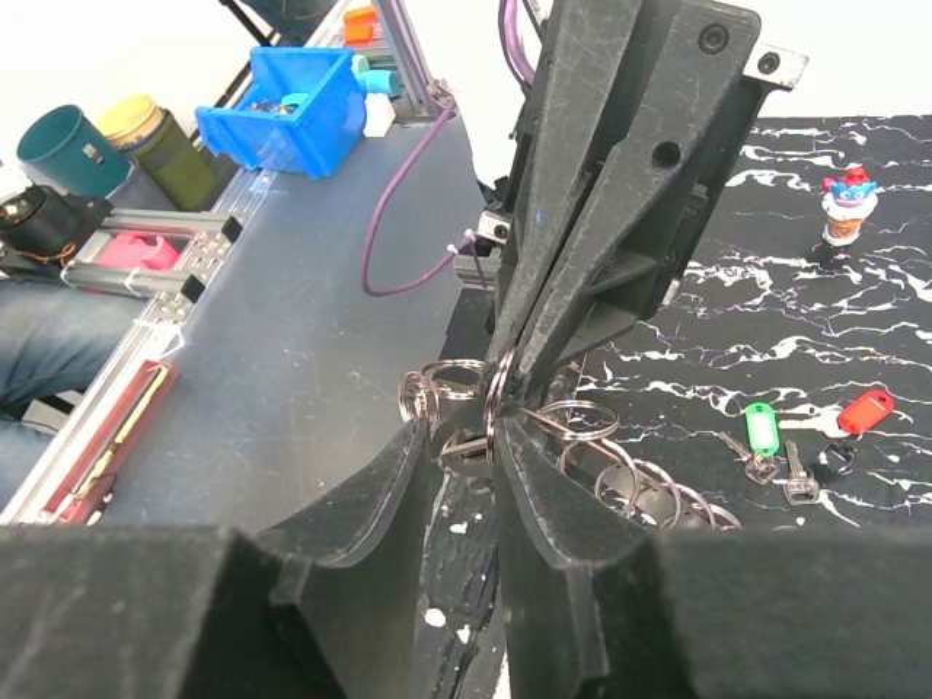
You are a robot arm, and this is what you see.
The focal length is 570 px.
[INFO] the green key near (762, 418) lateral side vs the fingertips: Right
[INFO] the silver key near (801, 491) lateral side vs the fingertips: Right
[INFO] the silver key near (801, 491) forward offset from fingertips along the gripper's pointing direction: 128 mm
